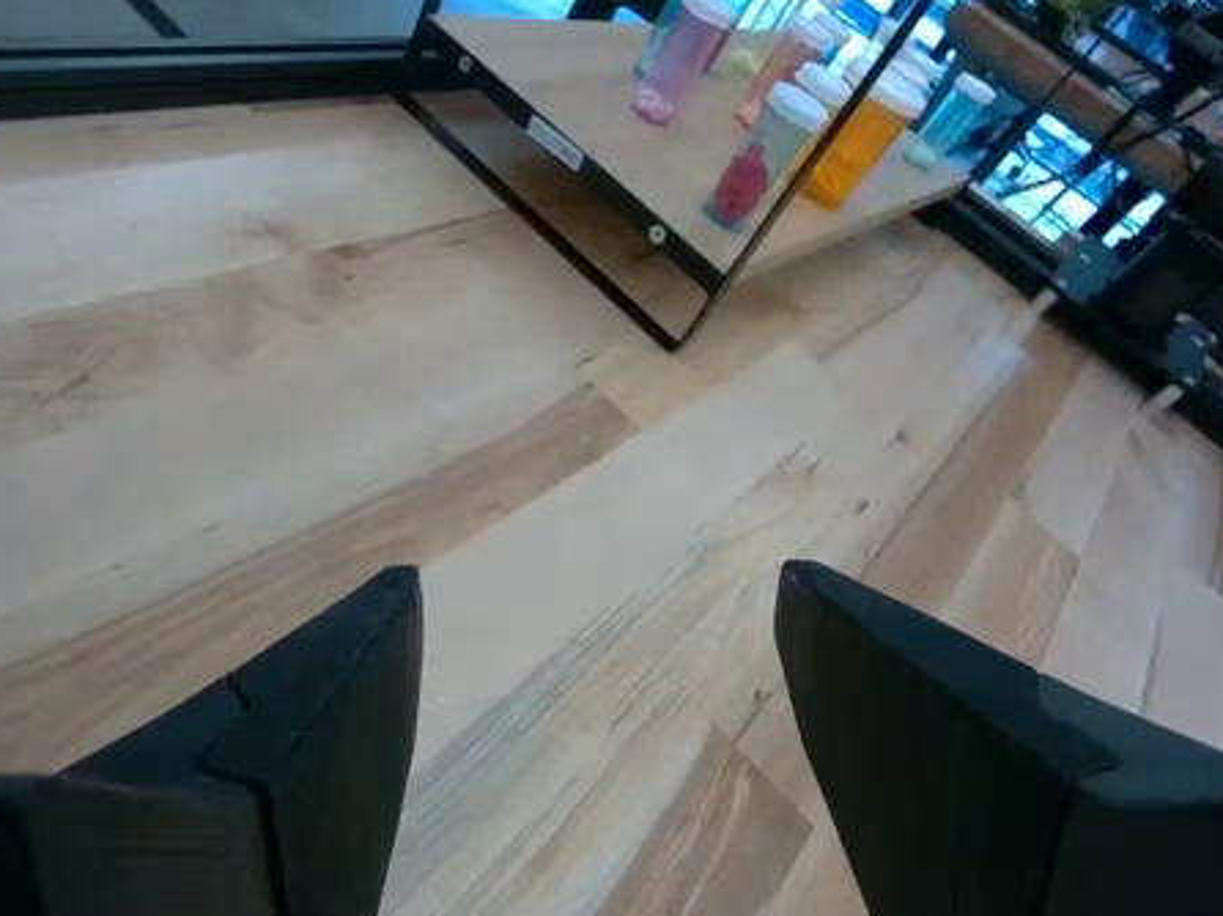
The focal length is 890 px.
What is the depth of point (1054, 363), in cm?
59.8
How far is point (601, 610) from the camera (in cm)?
28.3
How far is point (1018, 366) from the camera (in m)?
0.570
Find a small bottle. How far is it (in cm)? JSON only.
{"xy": [793, 116], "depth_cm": 36.7}
